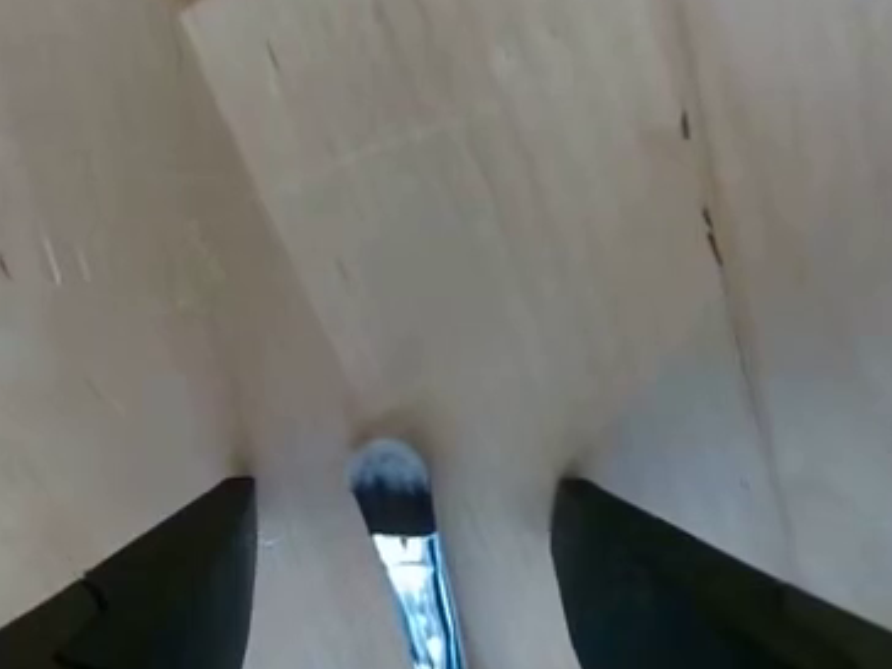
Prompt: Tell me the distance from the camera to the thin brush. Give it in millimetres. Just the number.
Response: 105

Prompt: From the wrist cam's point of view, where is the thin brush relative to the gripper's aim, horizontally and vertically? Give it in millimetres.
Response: 4 left and 7 up

